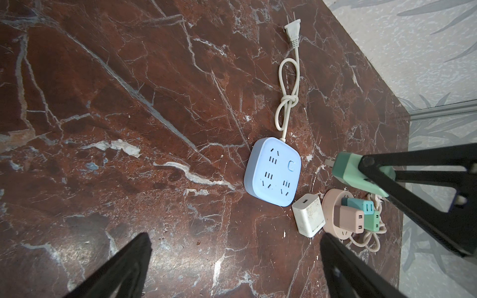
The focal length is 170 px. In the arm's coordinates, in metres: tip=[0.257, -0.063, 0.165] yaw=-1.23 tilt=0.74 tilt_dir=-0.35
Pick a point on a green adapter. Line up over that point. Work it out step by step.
Green adapter: pixel (346, 173)
Where the gripper would land: (177, 197)
Error right in the image ~ 0.132 m
Error up in the image ~ 0.033 m
Image right, in the arm's axes = (cos(yaw), sin(yaw)) = (cos(-1.23), sin(-1.23)) = (0.334, -0.942)
Image up, in the arm's axes = (-sin(yaw), cos(yaw)) = (0.942, 0.334)
Move = error right * image right + error up * image up = 0.132 * (0.334, -0.942) + 0.033 * (0.942, 0.334) = (0.075, -0.113) m
Target = tip + move = (0.257, -0.063) + (0.075, -0.113) = (0.332, -0.176) m
Length of the move = sqrt(0.075**2 + (-0.113)**2) = 0.136 m
Lined up before moving (within 0.02 m)? 0.136 >= 0.02, so no
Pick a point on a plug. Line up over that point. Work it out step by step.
Plug: pixel (292, 28)
Where the gripper would land: (177, 197)
Error right in the image ~ 0.205 m
Error up in the image ~ 0.292 m
Image right, in the arm's axes = (cos(yaw), sin(yaw)) = (cos(-1.23), sin(-1.23)) = (0.334, -0.942)
Image up, in the arm's axes = (-sin(yaw), cos(yaw)) = (0.942, 0.334)
Move = error right * image right + error up * image up = 0.205 * (0.334, -0.942) + 0.292 * (0.942, 0.334) = (0.344, -0.096) m
Target = tip + move = (0.257, -0.063) + (0.344, -0.096) = (0.601, -0.159) m
Length of the move = sqrt(0.344**2 + (-0.096)**2) = 0.357 m
Lined up before moving (within 0.02 m)? 0.357 >= 0.02, so no
